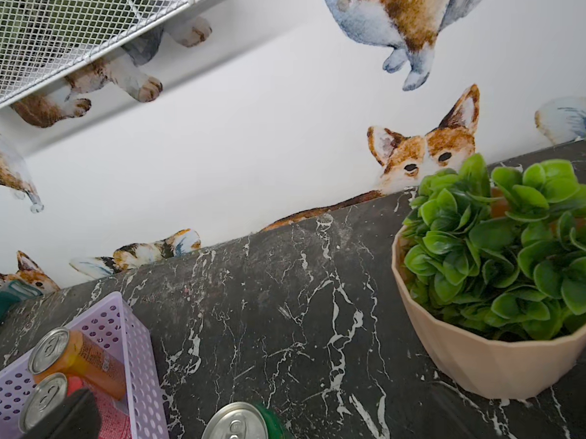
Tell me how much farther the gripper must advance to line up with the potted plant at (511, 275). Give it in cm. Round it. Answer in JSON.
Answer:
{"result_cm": 11}
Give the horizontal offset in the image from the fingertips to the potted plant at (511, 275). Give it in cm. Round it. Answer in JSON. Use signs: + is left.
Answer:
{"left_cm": -16}
